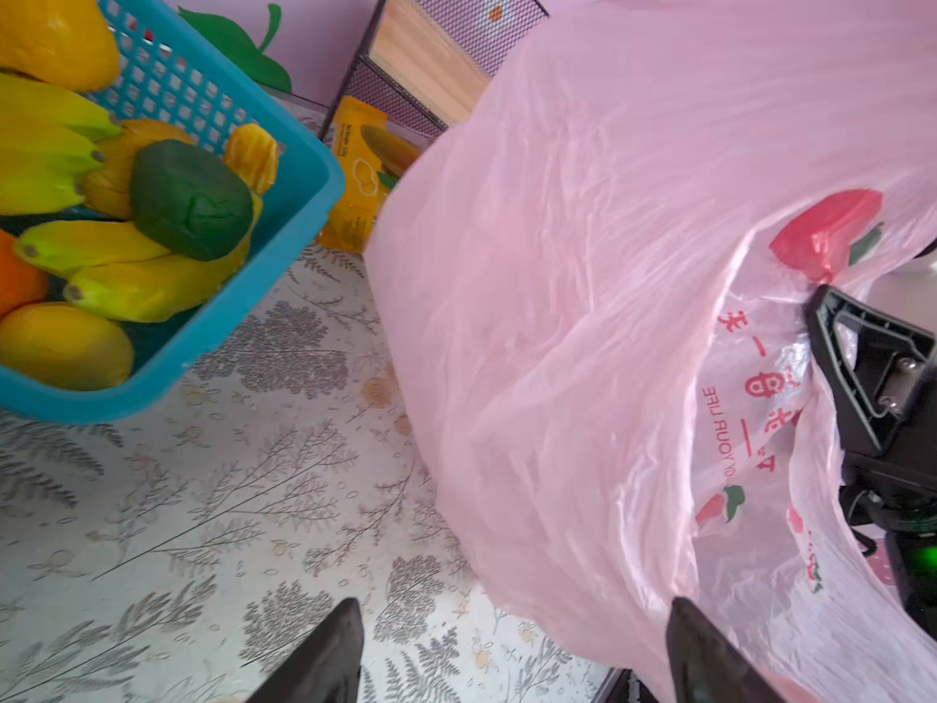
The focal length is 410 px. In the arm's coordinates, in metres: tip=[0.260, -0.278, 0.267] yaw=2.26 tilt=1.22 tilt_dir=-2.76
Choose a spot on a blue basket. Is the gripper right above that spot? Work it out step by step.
Blue basket: pixel (182, 85)
Going straight down, the gripper lands at: (241, 681)
Error right in the picture ≈ -0.178 m
Error up in the picture ≈ 0.334 m
Picture right, in the arm's axes = (cos(yaw), sin(yaw)) = (cos(2.26), sin(2.26)) = (-0.636, 0.772)
Picture up, in the arm's axes = (-sin(yaw), cos(yaw)) = (-0.772, -0.636)
Move = error right · picture right + error up · picture up = -0.178 · (-0.636, 0.772) + 0.334 · (-0.772, -0.636) = (-0.145, -0.350) m
New position = tip + move = (0.260, -0.278) + (-0.145, -0.350) = (0.115, -0.628) m
Length of the move = √((-0.145)² + (-0.350)²) = 0.379 m
Lined up (within 0.02 m)? 0.379 ≥ 0.02, so no
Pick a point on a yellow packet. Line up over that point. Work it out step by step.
Yellow packet: pixel (345, 235)
Going straight down, the gripper lands at: (241, 681)
Error right in the picture ≈ -0.038 m (measured parallel to the ground, though from here the point appears right of the landing spot)
Error up in the picture ≈ 0.342 m
Picture right, in the arm's axes = (cos(yaw), sin(yaw)) = (cos(2.26), sin(2.26)) = (-0.636, 0.772)
Picture up, in the arm's axes = (-sin(yaw), cos(yaw)) = (-0.772, -0.636)
Move = error right · picture right + error up · picture up = -0.038 · (-0.636, 0.772) + 0.342 · (-0.772, -0.636) = (-0.240, -0.247) m
New position = tip + move = (0.260, -0.278) + (-0.240, -0.247) = (0.020, -0.525) m
Length of the move = √((-0.240)² + (-0.247)²) = 0.344 m
Lined up before the move (within 0.02 m)? 0.344 ≥ 0.02, so no
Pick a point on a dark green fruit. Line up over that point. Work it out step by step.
Dark green fruit: pixel (190, 196)
Going straight down, the gripper lands at: (241, 681)
Error right in the picture ≈ -0.132 m
Error up in the picture ≈ 0.229 m
Picture right, in the arm's axes = (cos(yaw), sin(yaw)) = (cos(2.26), sin(2.26)) = (-0.636, 0.772)
Picture up, in the arm's axes = (-sin(yaw), cos(yaw)) = (-0.772, -0.636)
Move = error right · picture right + error up · picture up = -0.132 · (-0.636, 0.772) + 0.229 · (-0.772, -0.636) = (-0.093, -0.248) m
New position = tip + move = (0.260, -0.278) + (-0.093, -0.248) = (0.167, -0.526) m
Length of the move = √((-0.093)² + (-0.248)²) = 0.265 m
Lined up before the move (within 0.02 m)? 0.265 ≥ 0.02, so no
